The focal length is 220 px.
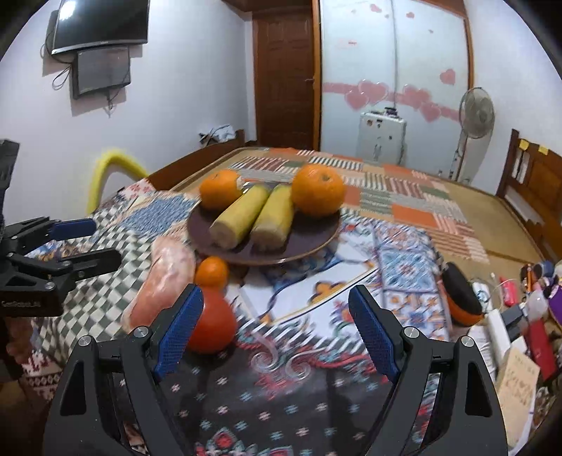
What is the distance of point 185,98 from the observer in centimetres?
149.2

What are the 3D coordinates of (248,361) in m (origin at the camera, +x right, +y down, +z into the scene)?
(-0.019, 0.094, 0.138)

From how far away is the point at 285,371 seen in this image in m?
0.13

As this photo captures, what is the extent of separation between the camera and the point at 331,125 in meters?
1.85

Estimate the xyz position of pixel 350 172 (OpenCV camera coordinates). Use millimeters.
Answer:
(364, -295, 981)

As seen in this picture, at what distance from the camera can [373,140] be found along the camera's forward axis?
4.792ft

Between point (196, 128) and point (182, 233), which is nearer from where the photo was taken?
point (182, 233)

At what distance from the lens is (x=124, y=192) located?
2.064 feet

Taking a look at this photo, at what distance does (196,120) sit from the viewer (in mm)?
1718

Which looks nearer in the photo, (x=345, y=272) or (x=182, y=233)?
(x=345, y=272)

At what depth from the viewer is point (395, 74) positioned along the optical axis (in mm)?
1317

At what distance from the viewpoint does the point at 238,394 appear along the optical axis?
116 mm

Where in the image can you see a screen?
(102,25)

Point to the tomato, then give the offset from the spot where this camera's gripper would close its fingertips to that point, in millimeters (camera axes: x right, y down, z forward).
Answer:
(210, 326), offset (-42, 24, -3)

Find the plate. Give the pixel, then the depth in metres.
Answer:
(316, 239), 0.235 metres

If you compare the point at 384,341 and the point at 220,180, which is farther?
the point at 220,180

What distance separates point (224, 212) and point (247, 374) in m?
0.17

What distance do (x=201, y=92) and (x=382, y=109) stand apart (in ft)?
5.51

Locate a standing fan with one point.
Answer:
(474,116)

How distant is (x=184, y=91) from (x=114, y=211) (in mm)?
1660

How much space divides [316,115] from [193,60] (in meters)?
1.28

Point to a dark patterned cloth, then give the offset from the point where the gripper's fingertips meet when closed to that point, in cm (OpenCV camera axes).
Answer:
(281, 392), offset (0.3, 7.3, -1.0)
